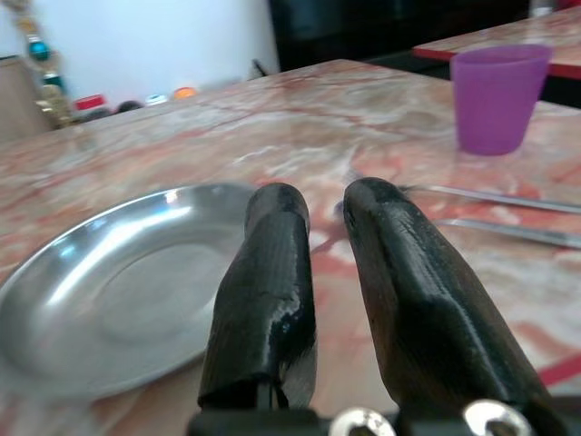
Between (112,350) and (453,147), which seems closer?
(112,350)

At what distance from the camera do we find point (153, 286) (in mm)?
226

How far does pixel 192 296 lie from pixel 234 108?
0.577 meters

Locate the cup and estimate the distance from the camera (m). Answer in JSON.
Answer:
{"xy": [494, 101], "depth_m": 0.293}

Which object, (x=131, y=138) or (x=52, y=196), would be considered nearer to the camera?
(x=52, y=196)

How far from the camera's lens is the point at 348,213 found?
101mm

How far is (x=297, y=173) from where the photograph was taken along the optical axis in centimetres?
35.6

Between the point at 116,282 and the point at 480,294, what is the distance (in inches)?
8.87

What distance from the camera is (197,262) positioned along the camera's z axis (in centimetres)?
23.9

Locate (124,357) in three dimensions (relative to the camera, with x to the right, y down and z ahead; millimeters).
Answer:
(-82, 71, 179)

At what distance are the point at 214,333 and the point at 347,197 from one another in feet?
0.181

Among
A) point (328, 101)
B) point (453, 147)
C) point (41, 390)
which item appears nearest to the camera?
point (41, 390)

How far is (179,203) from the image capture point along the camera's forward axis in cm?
28.9

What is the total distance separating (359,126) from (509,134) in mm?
196

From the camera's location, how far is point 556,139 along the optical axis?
32.2 centimetres

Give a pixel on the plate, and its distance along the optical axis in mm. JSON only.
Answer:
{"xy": [119, 282], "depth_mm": 234}

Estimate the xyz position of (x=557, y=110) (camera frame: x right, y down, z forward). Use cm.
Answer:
(28.8, -11.2, 38.9)

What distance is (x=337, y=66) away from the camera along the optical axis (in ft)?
3.299

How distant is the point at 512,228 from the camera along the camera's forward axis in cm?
21.7
